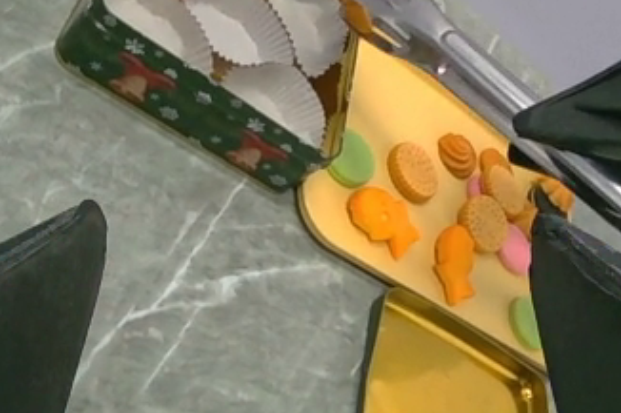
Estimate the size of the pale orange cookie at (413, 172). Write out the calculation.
Physical size: about 4.8 cm
Edges: (399, 144), (427, 200)
Apparent size = sqrt((427 - 399)^2 + (200 - 144)^2) = 63 px
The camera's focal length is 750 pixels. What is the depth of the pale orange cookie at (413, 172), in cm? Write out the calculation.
Distance = focal length * physical size / apparent size = 750 * 4.8 / 63 = 57.1 cm
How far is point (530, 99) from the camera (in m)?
0.423
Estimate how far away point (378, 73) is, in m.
0.619
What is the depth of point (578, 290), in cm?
11.8
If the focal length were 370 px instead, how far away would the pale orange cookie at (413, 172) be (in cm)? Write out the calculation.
Distance = focal length * physical size / apparent size = 370 * 4.8 / 63 = 28.2 cm
